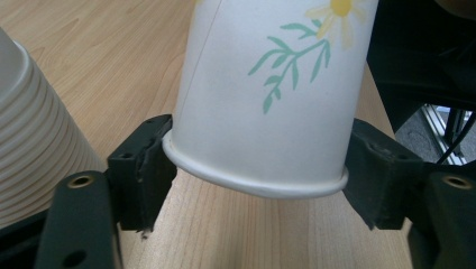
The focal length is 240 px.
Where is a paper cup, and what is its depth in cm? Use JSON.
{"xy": [256, 138], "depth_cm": 6.2}
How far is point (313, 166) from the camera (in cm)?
6.5
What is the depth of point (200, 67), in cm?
6.3
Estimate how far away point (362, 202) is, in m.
0.08
